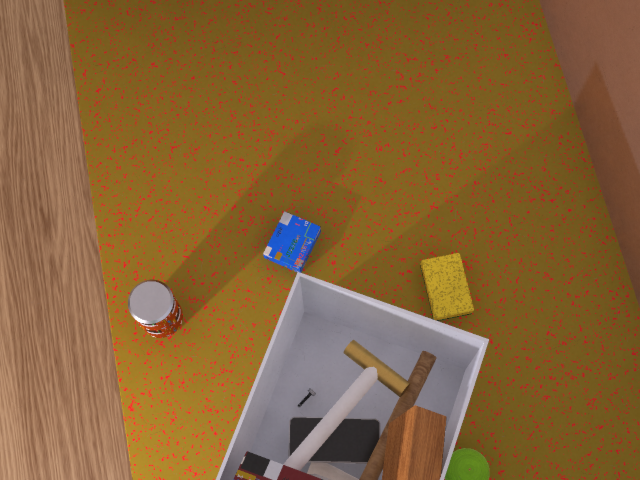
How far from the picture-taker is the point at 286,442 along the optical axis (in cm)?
158.1

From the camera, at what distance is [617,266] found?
167.1 cm

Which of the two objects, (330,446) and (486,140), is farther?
(486,140)

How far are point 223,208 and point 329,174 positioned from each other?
20.0 cm

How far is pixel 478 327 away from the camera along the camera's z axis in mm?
1641

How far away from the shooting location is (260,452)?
157.7cm

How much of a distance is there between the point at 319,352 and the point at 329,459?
196 mm

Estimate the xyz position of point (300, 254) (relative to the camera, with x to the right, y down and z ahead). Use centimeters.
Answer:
(-3.4, 2.5, 165.9)

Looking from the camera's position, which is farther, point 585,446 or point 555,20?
point 555,20

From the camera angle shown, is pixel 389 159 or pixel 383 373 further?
pixel 389 159

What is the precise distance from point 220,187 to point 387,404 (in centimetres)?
48.6

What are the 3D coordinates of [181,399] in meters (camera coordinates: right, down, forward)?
(-0.231, 0.266, 1.609)

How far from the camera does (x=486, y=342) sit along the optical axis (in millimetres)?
1409

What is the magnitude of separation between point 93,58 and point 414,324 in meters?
0.819

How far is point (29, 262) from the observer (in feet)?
7.958

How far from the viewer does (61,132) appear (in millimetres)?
2538

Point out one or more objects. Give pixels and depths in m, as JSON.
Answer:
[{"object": "phone", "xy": [342, 443], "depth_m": 1.516}, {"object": "box", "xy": [292, 242], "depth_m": 1.666}]

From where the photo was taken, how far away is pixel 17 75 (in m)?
2.594
